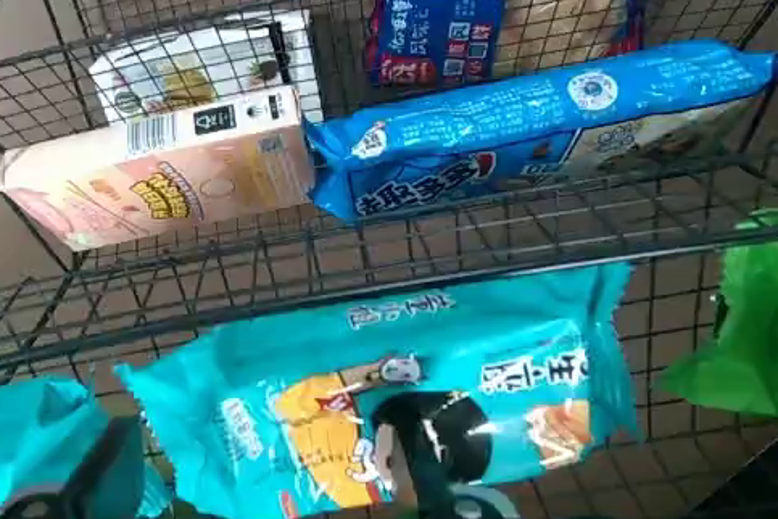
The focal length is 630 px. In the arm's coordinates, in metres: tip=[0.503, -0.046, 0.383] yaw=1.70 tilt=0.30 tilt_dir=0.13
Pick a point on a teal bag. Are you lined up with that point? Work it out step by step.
Teal bag: pixel (266, 415)
Going straight down, the gripper lands at: (269, 438)
Offset right in the picture ≈ 0.000 m
Offset up in the picture ≈ 0.014 m
Picture right, in the arm's axes = (cos(yaw), sin(yaw)) = (cos(1.70), sin(1.70)) = (-0.129, 0.992)
Picture up, in the arm's axes = (-sin(yaw), cos(yaw)) = (-0.992, -0.129)
Move = offset right × picture right + offset up × picture up = 0.000 × (-0.129, 0.992) + 0.014 × (-0.992, -0.129) = (-0.014, -0.002) m
Goal = tip + move = (0.503, -0.046) + (-0.014, -0.002) = (0.489, -0.048) m
Length of the move = √((-0.014)² + (-0.002)²) = 0.014 m
Lined up (within 0.02 m)? 0.014 < 0.02, so yes
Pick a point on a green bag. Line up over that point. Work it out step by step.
Green bag: pixel (757, 363)
Going straight down, the gripper lands at: (269, 438)
Offset right in the picture ≈ 0.115 m
Offset up in the picture ≈ 0.022 m
Picture right, in the arm's axes = (cos(yaw), sin(yaw)) = (cos(1.70), sin(1.70)) = (-0.129, 0.992)
Picture up, in the arm's axes = (-sin(yaw), cos(yaw)) = (-0.992, -0.129)
Move = offset right × picture right + offset up × picture up = 0.115 × (-0.129, 0.992) + 0.022 × (-0.992, -0.129) = (-0.037, 0.111) m
Goal = tip + move = (0.503, -0.046) + (-0.037, 0.111) = (0.466, 0.065) m
Length of the move = √((-0.037)² + 0.111²) = 0.117 m
Lined up before the move (within 0.02 m)? 0.117 ≥ 0.02, so no
